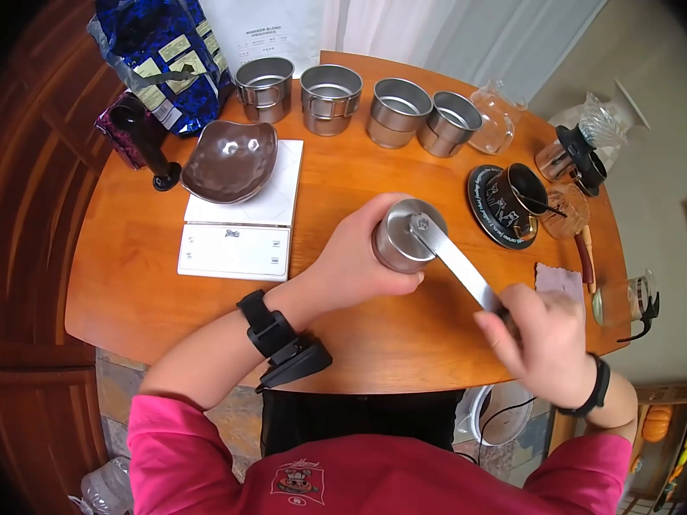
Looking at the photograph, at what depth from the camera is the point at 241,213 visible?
278mm

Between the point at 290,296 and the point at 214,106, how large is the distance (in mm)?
312

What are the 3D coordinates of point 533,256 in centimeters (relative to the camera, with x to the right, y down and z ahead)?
(30.9, -0.5, 35.1)

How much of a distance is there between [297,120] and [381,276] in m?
0.297

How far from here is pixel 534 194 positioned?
1.040 feet

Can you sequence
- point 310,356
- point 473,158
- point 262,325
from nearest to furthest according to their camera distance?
point 262,325
point 310,356
point 473,158

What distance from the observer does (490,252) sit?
13.36 inches

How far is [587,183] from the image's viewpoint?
425 millimetres

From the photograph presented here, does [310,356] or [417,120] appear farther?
[417,120]

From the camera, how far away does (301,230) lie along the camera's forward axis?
0.312m

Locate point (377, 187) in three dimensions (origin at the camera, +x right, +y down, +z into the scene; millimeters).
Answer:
(44, -93, 343)

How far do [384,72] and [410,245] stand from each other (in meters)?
0.418

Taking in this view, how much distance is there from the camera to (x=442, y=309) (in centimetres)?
30.1

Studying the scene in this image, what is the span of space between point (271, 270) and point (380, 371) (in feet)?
0.540

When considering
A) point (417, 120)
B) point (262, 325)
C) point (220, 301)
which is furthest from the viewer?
point (417, 120)

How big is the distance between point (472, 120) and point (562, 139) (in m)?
0.199

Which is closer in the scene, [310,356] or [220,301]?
[310,356]

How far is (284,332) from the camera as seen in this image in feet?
0.705

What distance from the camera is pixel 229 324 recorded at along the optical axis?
0.682 feet

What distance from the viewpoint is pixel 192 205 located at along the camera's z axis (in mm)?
272

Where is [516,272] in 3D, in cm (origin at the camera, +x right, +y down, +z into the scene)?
(25.8, 2.1, 33.4)

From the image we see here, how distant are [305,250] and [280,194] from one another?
71 mm
